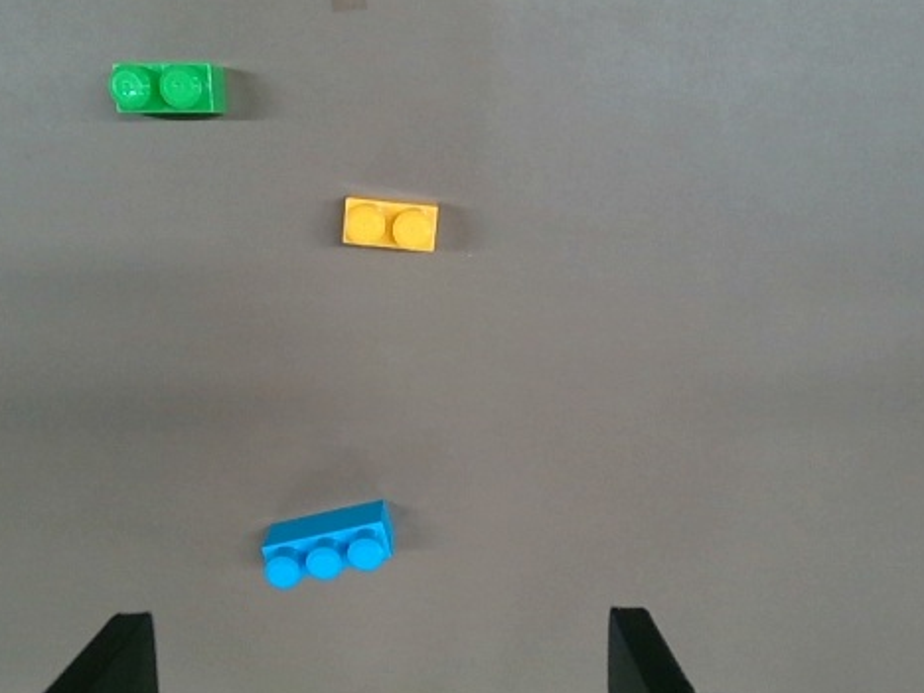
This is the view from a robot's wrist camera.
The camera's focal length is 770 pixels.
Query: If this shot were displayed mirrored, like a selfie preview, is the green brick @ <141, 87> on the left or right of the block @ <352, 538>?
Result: right
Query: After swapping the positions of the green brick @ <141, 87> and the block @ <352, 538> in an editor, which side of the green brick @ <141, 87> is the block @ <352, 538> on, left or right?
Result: left
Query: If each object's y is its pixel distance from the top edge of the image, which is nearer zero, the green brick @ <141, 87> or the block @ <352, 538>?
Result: the green brick
